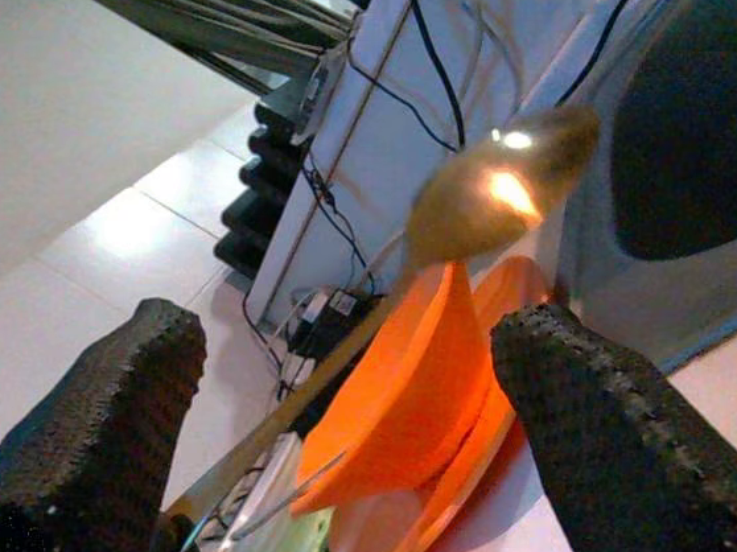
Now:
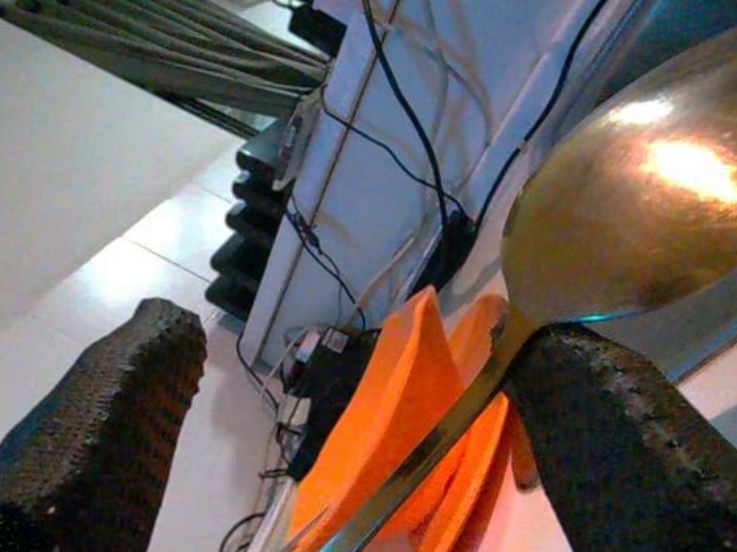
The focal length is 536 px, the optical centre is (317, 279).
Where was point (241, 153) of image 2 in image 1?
[259, 106]
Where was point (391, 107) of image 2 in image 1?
[420, 64]
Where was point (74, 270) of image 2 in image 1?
[82, 217]
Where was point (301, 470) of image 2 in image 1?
[305, 427]
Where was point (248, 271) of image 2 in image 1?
[259, 228]
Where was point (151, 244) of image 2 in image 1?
[161, 197]
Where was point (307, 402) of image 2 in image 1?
[311, 362]
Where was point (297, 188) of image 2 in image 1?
[316, 144]
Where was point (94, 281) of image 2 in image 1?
[101, 230]
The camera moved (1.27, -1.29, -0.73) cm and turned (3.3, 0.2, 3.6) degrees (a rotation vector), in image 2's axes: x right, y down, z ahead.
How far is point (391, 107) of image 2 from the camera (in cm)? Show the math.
Match in image 1: (420, 64)
Lens distortion: small
Without the rotation = (420, 64) rotated by (-3.3, -0.2, -3.6) degrees = (403, 93)
Parallax in y = 93 - 107 = -14 px
Pixels from centre = 93 - 279 = -186 px
Depth = (focal length * move down - pixels from centre * move ahead) / parallax = (536 * (-1.29) - (-186) * (-0.73)) / (-14) = (-691.44 - 135.78) / (-14) = -827.22 / (-14) = 59.1 cm
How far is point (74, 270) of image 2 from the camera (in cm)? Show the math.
Match in image 1: (82, 217)
Lens distortion: small
Without the rotation = (82, 217) rotated by (-3.3, -0.2, -3.6) degrees = (78, 263)
Parallax in y = 263 - 270 = -7 px, too small to triangulate
Estimated depth: about 100.5 cm
